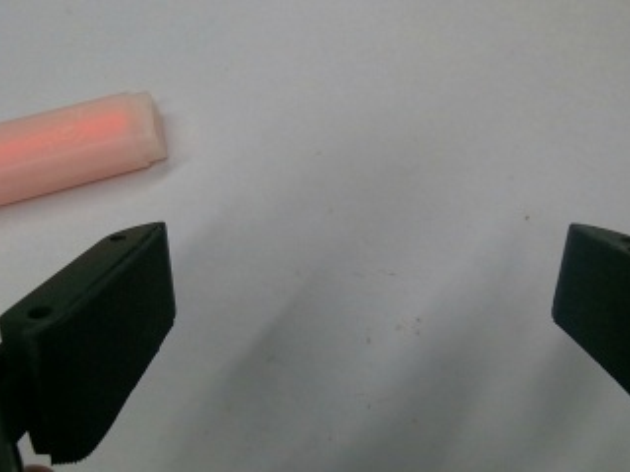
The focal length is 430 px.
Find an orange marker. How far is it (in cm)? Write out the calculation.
Pixel: (34, 152)
Opposite edges: (24, 117), (44, 195)
Apparent size = √((44 − 24)² + (195 − 117)²) = 81 px
Physical size ≈ 2.6 cm
Depth = focal length × physical size ÷ apparent size = 430 × 2.6 ÷ 81 = 13.8 cm
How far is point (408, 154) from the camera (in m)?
0.146
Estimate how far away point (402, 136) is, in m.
0.149
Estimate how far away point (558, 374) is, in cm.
11.7
